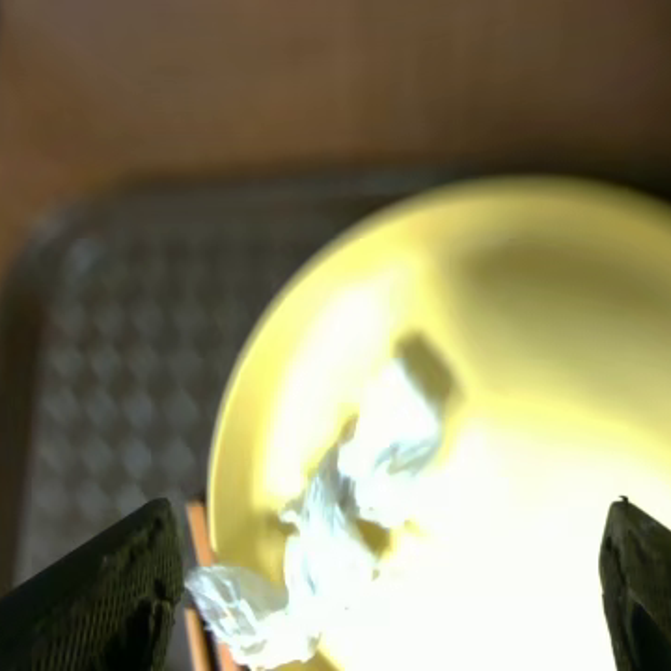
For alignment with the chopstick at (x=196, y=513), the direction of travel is left.
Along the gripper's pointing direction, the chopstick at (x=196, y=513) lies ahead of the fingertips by 10.2 cm.
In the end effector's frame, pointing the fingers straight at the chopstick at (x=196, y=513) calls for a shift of 6.9 cm left and 8.1 cm down.
